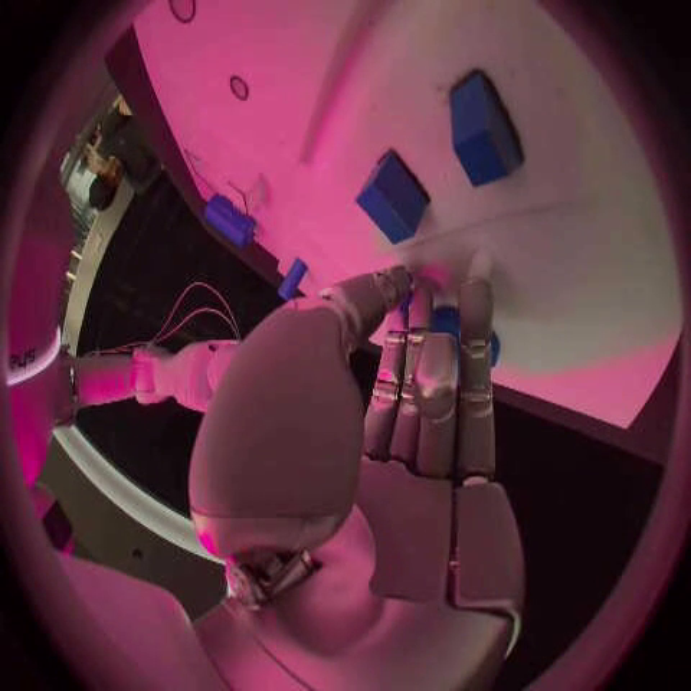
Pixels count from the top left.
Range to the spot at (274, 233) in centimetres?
20.0
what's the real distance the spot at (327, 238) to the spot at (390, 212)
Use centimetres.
9.1
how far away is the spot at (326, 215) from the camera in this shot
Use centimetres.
11.5
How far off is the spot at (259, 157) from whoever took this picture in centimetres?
9.6
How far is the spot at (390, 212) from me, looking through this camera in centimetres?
5.8
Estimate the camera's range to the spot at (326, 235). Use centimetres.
13.7
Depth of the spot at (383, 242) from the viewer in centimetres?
10.4
